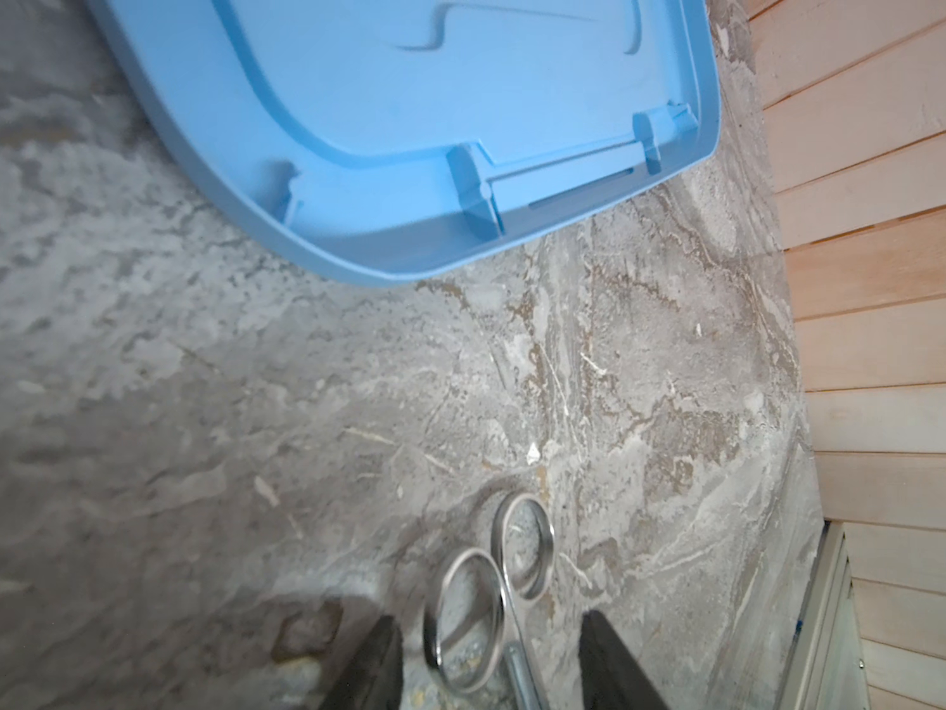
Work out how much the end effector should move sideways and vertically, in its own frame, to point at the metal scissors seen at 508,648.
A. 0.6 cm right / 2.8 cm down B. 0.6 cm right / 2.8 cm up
A.
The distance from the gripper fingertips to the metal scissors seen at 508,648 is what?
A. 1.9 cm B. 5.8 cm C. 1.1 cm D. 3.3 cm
D.
